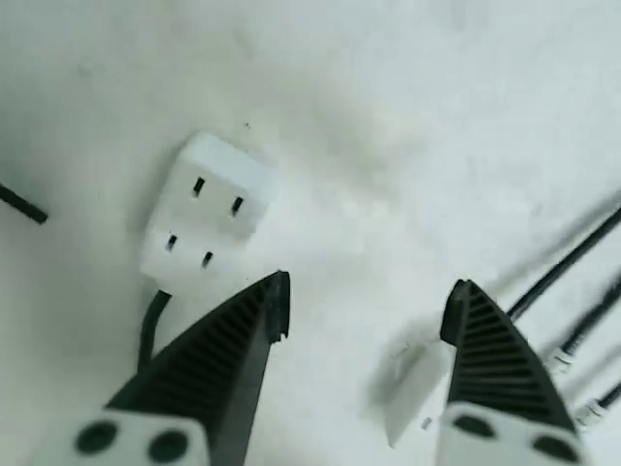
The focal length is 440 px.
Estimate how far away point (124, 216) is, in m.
0.153
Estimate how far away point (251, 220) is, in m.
0.145
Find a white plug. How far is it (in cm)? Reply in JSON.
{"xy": [216, 194], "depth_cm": 14.0}
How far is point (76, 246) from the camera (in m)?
0.159
